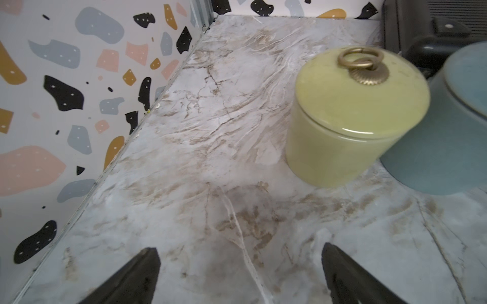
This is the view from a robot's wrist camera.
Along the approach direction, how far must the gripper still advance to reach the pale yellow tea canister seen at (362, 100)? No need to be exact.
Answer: 4 centimeters
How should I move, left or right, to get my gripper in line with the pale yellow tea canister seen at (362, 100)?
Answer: right
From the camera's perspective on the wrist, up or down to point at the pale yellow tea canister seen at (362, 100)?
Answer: up
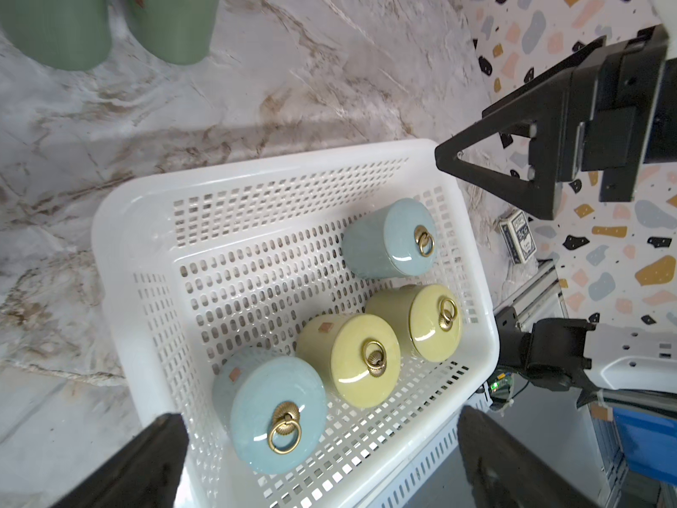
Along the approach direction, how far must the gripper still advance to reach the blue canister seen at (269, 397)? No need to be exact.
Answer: 8 centimeters
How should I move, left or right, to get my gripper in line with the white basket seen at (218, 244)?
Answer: left
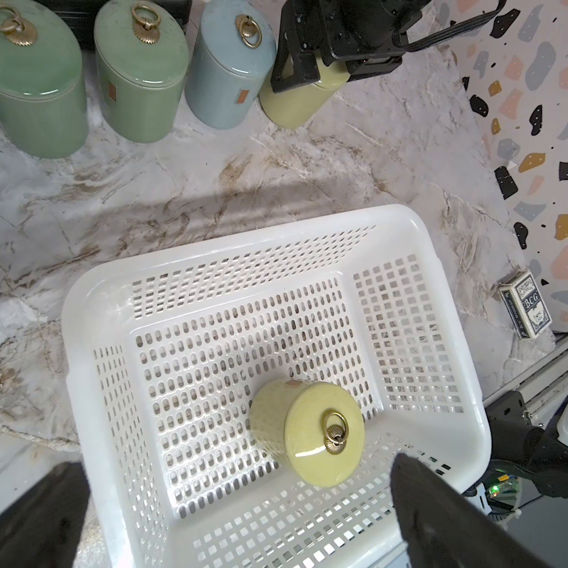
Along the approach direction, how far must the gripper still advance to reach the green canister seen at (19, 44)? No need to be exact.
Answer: 22 centimeters
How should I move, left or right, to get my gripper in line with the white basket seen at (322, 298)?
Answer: right
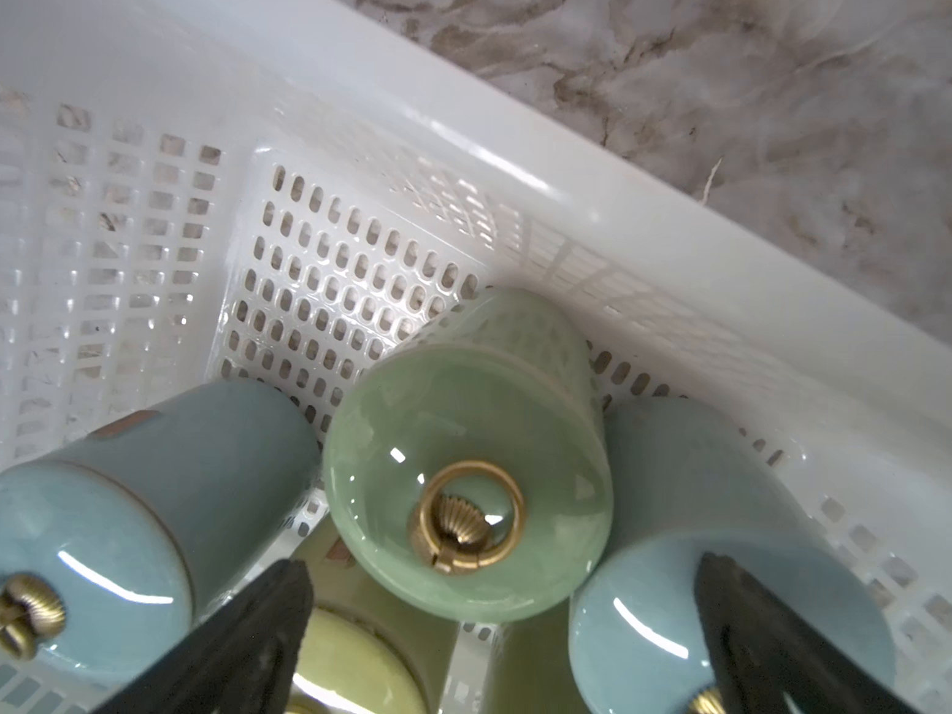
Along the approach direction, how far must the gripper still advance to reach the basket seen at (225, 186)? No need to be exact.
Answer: 12 centimeters
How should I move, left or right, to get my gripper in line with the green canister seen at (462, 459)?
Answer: left
